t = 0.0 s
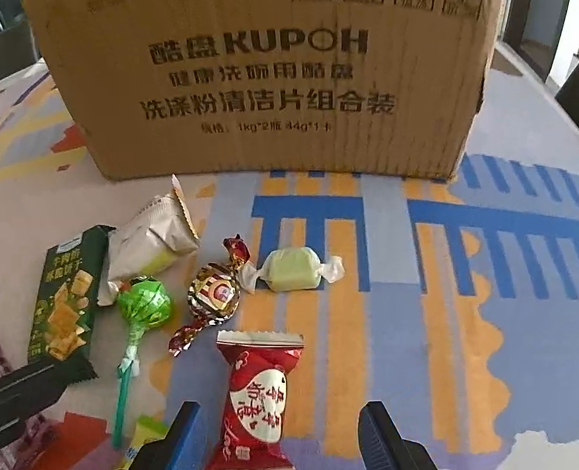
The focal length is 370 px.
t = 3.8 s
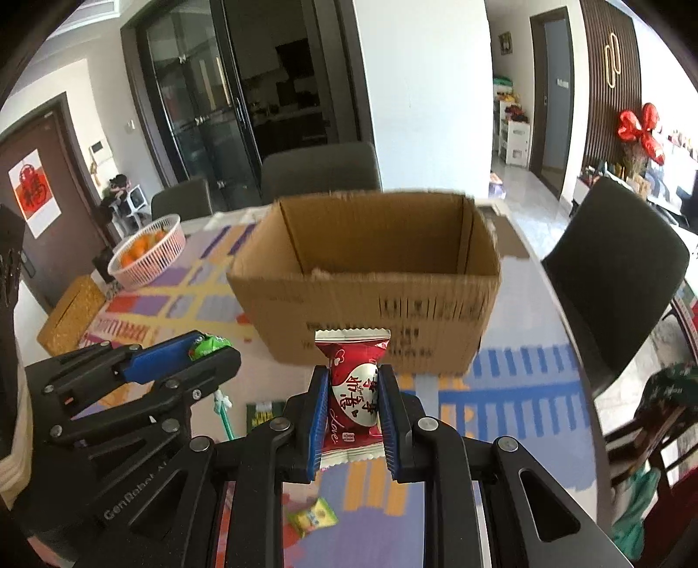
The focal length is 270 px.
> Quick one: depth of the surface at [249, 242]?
about 10.2 inches
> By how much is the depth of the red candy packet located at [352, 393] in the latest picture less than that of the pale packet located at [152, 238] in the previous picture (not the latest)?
2.3 inches
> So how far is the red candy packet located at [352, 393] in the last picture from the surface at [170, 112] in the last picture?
about 85.5 inches
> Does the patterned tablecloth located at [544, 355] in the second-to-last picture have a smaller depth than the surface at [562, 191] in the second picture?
yes
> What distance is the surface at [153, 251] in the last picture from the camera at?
about 19.7 inches
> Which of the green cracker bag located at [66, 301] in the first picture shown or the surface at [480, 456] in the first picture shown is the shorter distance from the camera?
the surface at [480, 456] in the first picture shown
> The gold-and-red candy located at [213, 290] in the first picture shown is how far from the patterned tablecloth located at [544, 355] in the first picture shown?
about 6.3 inches
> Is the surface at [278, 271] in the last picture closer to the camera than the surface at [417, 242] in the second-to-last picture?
no
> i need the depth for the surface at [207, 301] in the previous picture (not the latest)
about 6.0 inches
